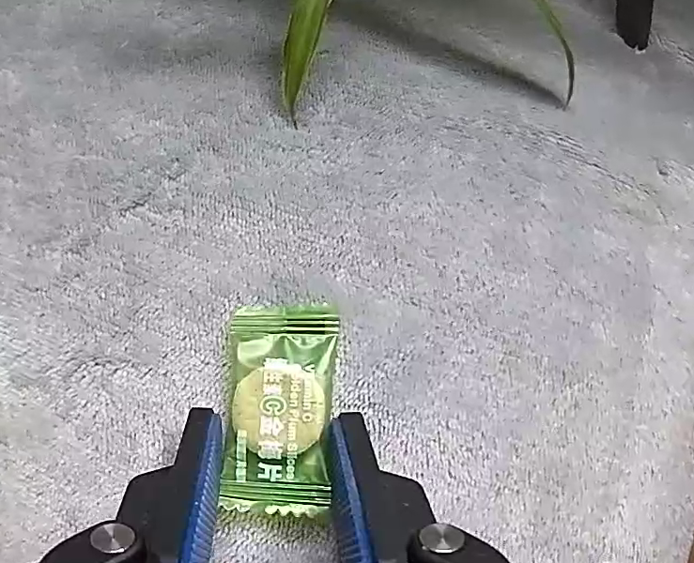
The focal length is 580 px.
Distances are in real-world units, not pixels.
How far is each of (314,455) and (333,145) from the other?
8.4cm

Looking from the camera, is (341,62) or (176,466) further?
(341,62)

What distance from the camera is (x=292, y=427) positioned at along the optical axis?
0.12 m

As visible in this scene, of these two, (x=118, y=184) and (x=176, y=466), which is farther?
(x=118, y=184)

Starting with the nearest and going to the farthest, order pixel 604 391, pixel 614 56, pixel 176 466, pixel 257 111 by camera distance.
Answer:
pixel 176 466, pixel 604 391, pixel 257 111, pixel 614 56

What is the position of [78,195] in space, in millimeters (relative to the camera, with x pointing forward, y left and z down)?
(147, 74, -24)

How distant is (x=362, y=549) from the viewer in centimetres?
8.1

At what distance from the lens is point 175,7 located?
6.87 inches

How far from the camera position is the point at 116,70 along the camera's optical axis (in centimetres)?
16.3

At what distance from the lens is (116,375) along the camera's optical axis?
131mm

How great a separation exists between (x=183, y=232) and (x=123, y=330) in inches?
1.19

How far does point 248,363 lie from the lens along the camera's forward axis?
12.8 cm

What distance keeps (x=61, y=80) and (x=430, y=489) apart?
16.2 cm

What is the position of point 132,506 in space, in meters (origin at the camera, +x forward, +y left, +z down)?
(0.085, 0.034, 0.037)

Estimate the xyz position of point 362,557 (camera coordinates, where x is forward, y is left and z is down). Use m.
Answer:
(0.079, -0.003, 0.041)

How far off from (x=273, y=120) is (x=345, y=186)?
2.9cm

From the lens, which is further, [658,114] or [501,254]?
[658,114]

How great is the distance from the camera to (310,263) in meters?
0.14

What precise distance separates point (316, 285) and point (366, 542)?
0.07 metres

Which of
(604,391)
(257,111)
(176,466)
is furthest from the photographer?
(257,111)

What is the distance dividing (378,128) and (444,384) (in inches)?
2.91

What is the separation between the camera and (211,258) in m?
0.14

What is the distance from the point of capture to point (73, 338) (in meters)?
0.13
